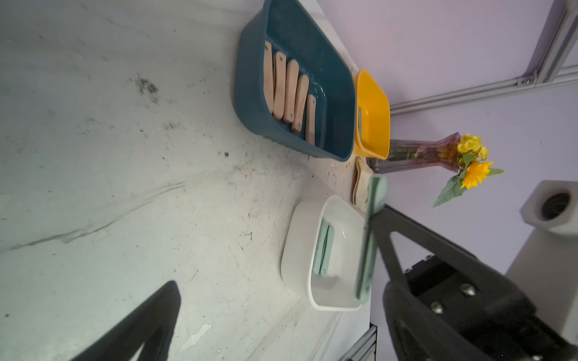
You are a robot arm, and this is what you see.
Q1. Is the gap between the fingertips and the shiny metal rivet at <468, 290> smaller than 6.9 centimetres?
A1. No

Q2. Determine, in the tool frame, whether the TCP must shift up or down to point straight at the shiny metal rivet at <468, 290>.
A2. Down

